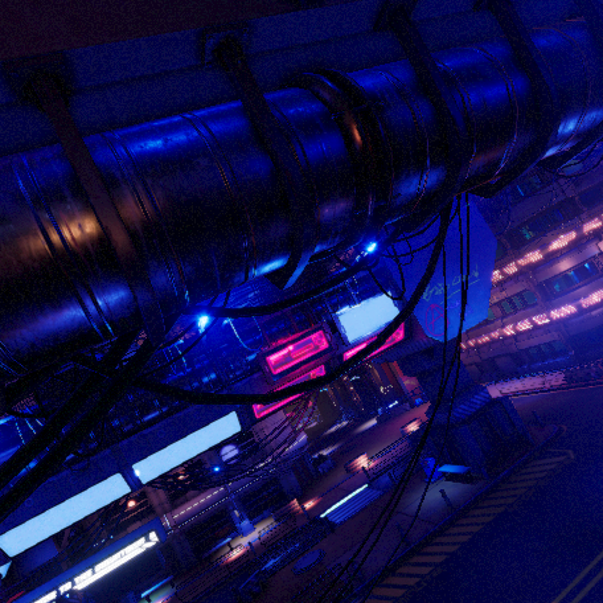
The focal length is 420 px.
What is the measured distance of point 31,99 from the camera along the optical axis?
339cm

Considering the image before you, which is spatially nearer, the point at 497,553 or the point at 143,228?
the point at 143,228

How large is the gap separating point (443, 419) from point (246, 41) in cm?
2435

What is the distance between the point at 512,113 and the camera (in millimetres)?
5043

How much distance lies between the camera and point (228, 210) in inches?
145

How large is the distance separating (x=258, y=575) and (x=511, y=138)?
25.0m

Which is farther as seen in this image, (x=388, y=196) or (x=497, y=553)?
(x=497, y=553)

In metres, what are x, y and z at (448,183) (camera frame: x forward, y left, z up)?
(4.74, -1.63, 1.29)

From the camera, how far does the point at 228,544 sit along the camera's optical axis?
32059 mm

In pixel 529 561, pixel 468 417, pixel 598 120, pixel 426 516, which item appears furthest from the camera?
pixel 468 417

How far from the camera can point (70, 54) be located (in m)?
3.30

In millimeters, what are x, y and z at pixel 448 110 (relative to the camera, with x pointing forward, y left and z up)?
(4408, -1498, 1917)

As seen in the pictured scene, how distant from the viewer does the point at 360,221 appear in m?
4.51

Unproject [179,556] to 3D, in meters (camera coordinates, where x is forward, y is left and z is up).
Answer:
(33.07, 9.88, -20.69)

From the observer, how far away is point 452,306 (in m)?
22.3

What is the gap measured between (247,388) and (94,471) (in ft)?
21.9

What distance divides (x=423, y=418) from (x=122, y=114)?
137 feet

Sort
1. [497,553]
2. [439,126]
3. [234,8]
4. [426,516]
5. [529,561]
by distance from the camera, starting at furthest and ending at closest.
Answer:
[426,516] → [497,553] → [529,561] → [439,126] → [234,8]

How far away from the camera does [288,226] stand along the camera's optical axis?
4.06m

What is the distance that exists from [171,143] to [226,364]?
15.7 meters

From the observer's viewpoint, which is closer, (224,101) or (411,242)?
(224,101)

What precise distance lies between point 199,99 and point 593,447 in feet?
75.5

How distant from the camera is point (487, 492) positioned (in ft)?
67.1
